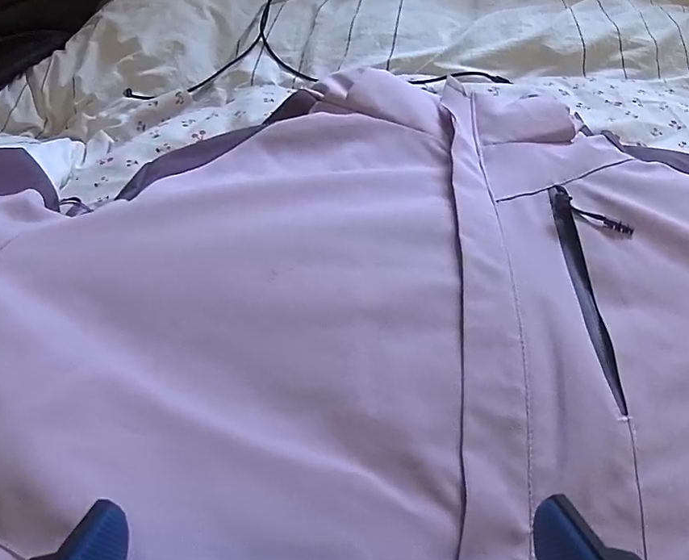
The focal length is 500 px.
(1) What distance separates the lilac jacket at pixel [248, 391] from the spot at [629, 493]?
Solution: Just about 0.145 m.
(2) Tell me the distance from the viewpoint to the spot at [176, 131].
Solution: It's roughly 0.467 m from the lens.
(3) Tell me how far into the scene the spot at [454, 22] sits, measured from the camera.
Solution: Close to 0.574 m.
